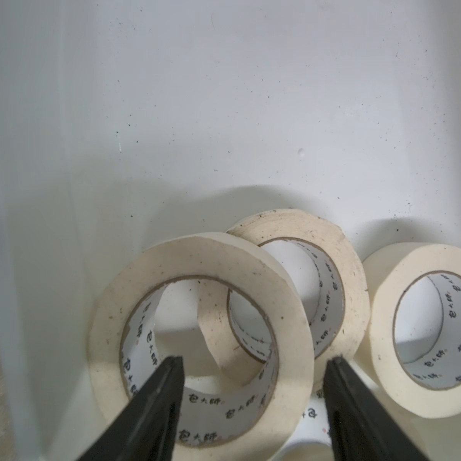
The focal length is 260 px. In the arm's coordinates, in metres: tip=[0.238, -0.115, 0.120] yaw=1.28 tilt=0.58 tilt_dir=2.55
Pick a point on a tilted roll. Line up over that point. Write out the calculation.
Tilted roll: at (138, 291)
Going straight down, the gripper lands at: (236, 317)
Offset right in the picture ~ -0.052 m
Offset up in the picture ~ 0.022 m
Picture right, in the arm's axes = (cos(yaw), sin(yaw)) = (cos(1.28), sin(1.28)) = (0.287, 0.958)
Picture up, in the arm's axes = (-sin(yaw), cos(yaw)) = (-0.958, 0.287)
Move = offset right * picture right + offset up * picture up = -0.052 * (0.287, 0.958) + 0.022 * (-0.958, 0.287) = (-0.036, -0.044) m
Goal = tip + move = (0.238, -0.115) + (-0.036, -0.044) = (0.202, -0.159) m
Length of the move = sqrt((-0.036)**2 + (-0.044)**2) = 0.057 m
Lined up before the move (within 0.02 m)? 0.057 >= 0.02, so no
